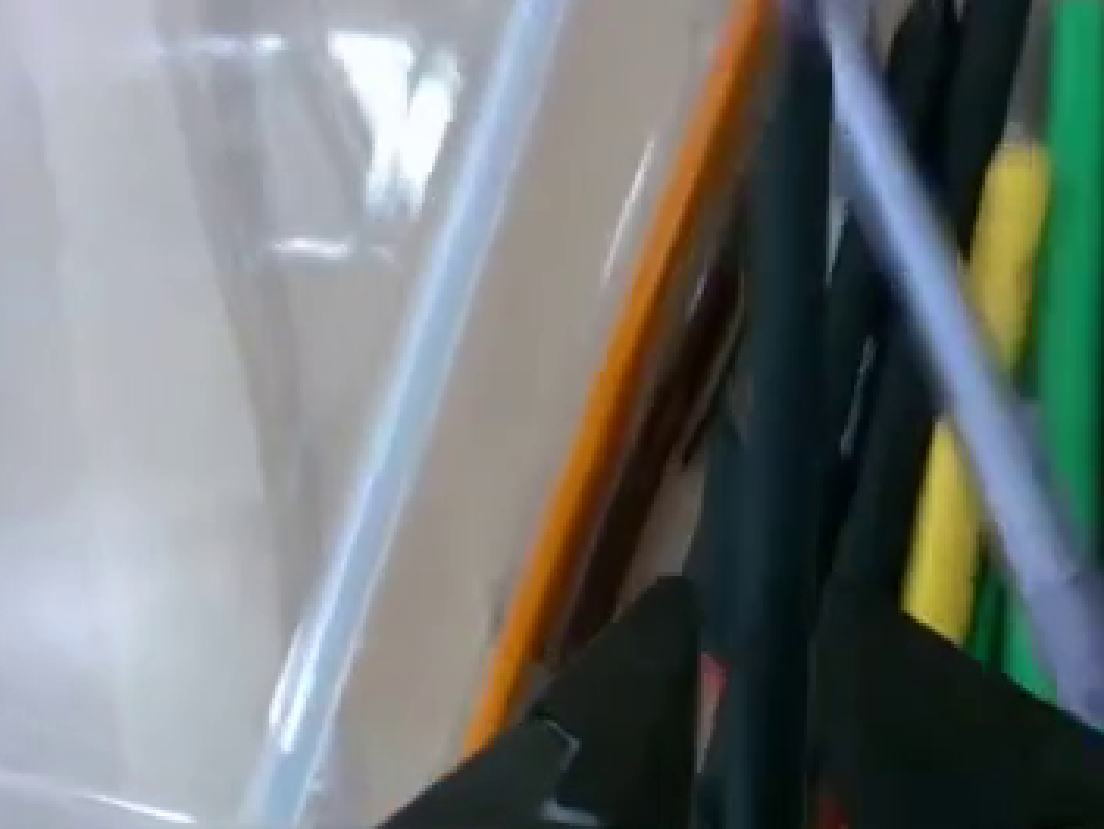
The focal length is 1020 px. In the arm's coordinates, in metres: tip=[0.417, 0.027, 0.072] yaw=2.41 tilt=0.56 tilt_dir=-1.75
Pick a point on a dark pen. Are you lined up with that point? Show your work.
Dark pen: pixel (774, 436)
Where the gripper would land: (852, 604)
Offset right in the picture ≈ -0.006 m
Offset up in the picture ≈ 0.025 m
Picture right, in the arm's axes = (cos(yaw), sin(yaw)) = (cos(2.41), sin(2.41)) = (-0.744, 0.668)
Picture up, in the arm's axes = (-sin(yaw), cos(yaw)) = (-0.668, -0.744)
Move = offset right · picture right + offset up · picture up = -0.006 · (-0.744, 0.668) + 0.025 · (-0.668, -0.744) = (-0.012, -0.023) m
Goal = tip + move = (0.417, 0.027) + (-0.012, -0.023) = (0.405, 0.004) m
Length of the move = √((-0.012)² + (-0.023)²) = 0.026 m
Lined up (within 0.02 m)? 0.026 ≥ 0.02, so no
